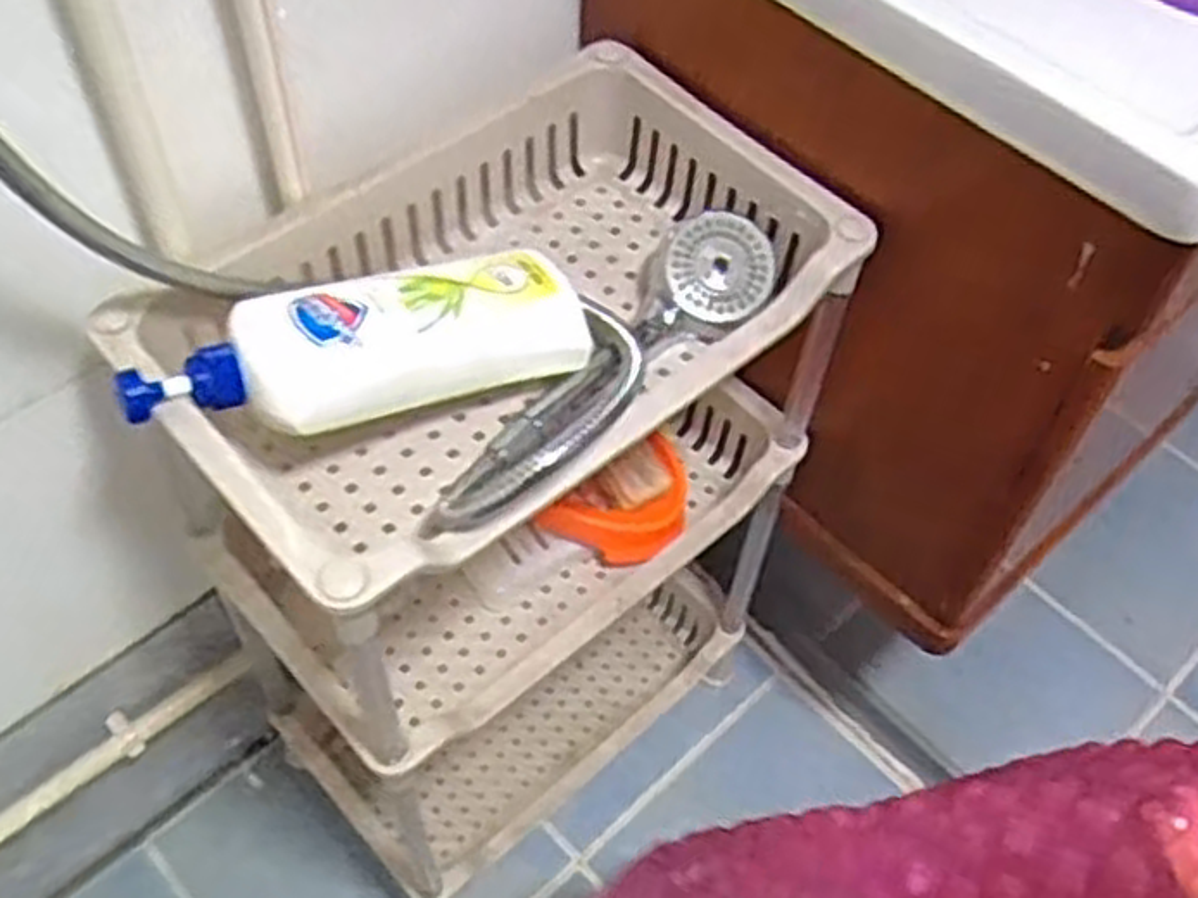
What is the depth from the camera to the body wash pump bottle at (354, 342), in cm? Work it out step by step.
Edges: (119, 400), (583, 306)
Physical span parallel to the image plane ≈ 27.0 cm
Span in the image = √((583 - 119)² + (400 - 306)²) = 473 px
Focal length ≈ 1170 px
Distance = focal length × physical span / span in the image = 1170 × 27.0 / 473 = 66.8 cm
